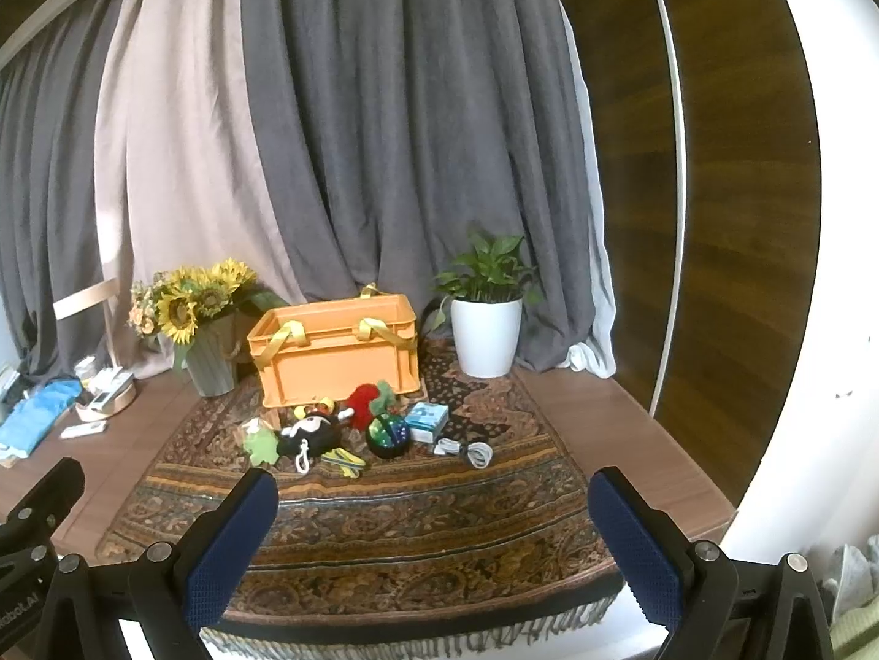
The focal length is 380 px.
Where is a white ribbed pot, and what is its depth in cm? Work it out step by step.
Position in the image: (487, 329)
Endpoints: (455, 338), (518, 339)
Apparent size = √((518 - 455)² + (339 - 338)²) = 63 px
Real size ≈ 12.1 cm
Depth = focal length · real size / apparent size = 380 · 12.1 / 63 = 73.0 cm
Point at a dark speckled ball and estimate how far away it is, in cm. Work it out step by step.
Position in the image: (388, 434)
Endpoints: (365, 436), (410, 436)
Apparent size = 410 - 365 = 45 px
Real size ≈ 6.0 cm
Depth = focal length · real size / apparent size = 380 · 6.0 / 45 = 50.7 cm
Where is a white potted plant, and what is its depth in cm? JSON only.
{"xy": [487, 288], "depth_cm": 67.0}
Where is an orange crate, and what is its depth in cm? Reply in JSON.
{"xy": [313, 351], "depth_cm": 61.7}
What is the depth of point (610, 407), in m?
0.61
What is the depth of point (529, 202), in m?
0.64
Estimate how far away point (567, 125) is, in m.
0.57
